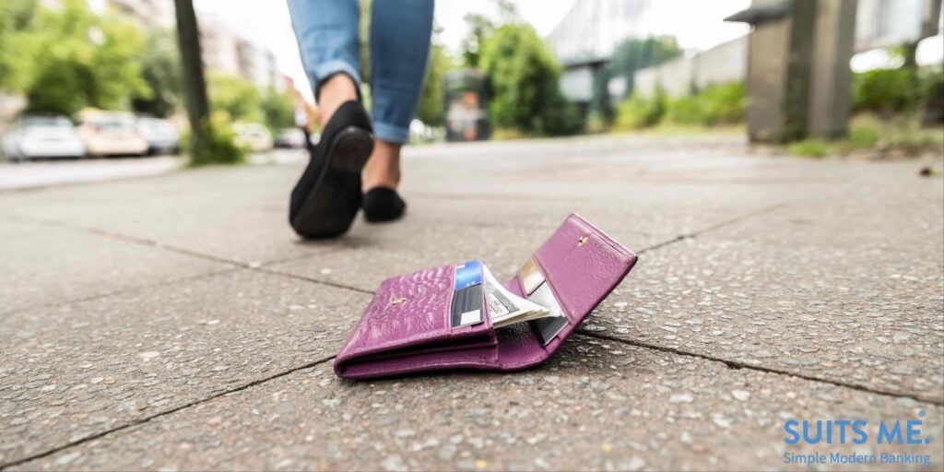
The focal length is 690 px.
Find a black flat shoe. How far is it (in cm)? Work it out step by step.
Pixel: (333, 175)
Edge pixels: (311, 237), (359, 102)
Apparent size = sqrt((359 - 311)^2 + (237 - 102)^2) = 143 px
True size: about 20.0 cm
Distance from the camera = focal length * true size / apparent size = 690 * 20.0 / 143 = 96.5 cm
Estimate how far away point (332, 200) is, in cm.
99.2
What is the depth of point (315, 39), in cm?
103.2
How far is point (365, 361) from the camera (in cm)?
55.9
